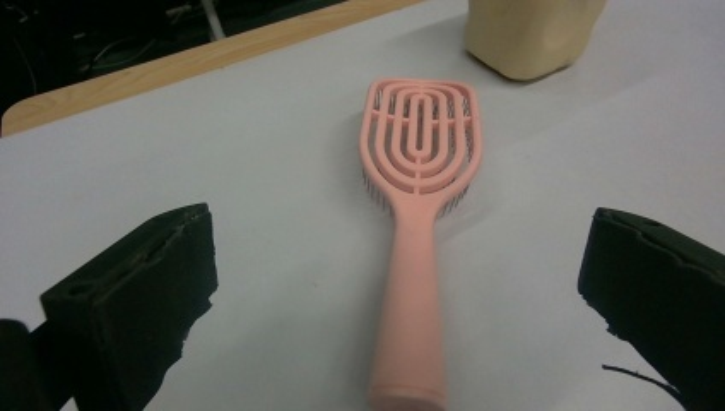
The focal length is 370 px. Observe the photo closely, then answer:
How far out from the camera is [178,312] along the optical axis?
0.073 metres

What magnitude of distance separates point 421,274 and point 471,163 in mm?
75

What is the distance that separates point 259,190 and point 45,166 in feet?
0.556

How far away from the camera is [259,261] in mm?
214

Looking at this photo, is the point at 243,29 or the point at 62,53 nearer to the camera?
the point at 62,53

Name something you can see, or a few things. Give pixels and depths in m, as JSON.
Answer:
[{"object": "pink hairbrush", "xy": [414, 257], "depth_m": 0.180}]

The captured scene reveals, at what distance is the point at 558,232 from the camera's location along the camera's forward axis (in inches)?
8.53

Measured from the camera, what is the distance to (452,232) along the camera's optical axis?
22.1 centimetres

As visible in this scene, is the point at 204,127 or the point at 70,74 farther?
the point at 70,74

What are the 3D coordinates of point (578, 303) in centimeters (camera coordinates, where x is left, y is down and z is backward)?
(-11.1, 5.0, -18.9)

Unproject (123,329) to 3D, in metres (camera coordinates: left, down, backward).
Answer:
(0.039, 0.020, -0.060)

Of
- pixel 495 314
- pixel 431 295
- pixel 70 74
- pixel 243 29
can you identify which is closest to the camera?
pixel 431 295

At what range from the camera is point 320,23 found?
0.427 m

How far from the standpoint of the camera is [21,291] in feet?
0.685

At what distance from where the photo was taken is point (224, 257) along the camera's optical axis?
21.7 centimetres

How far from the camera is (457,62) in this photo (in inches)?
13.13

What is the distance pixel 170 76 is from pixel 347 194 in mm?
266

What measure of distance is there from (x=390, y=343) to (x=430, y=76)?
0.246m
